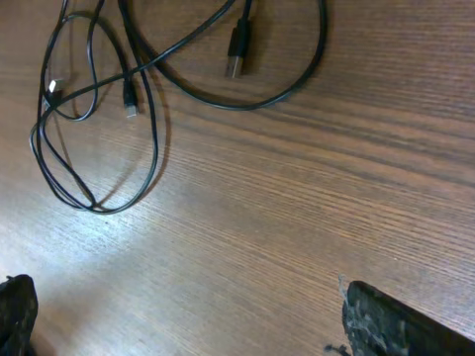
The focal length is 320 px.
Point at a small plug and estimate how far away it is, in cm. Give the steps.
Pixel: (240, 35)
Opposite edges: (232, 77), (244, 19)
Size in the image = sqrt((244 - 232)^2 + (77 - 19)^2) = 59 px
True size ≈ 3.4 cm
Distance from the camera = focal length * true size / size in the image = 320 * 3.4 / 59 = 18.4 cm
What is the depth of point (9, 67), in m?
0.357
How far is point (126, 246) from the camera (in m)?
0.283
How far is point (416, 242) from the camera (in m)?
0.162
